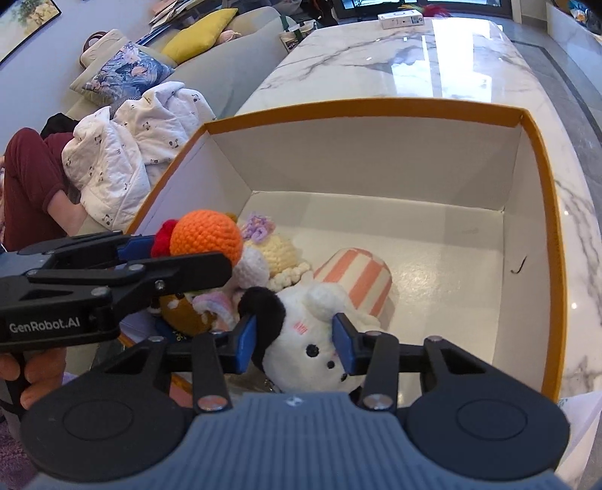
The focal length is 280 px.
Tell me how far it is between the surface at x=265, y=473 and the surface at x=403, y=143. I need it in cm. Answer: 22.1 centimetres
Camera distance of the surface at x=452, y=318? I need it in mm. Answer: 189 millimetres
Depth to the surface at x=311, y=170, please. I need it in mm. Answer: 271 millimetres
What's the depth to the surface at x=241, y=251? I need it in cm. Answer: 15.3 centimetres
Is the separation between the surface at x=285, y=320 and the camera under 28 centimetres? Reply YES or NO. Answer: YES
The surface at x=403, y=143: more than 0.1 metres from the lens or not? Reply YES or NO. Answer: YES
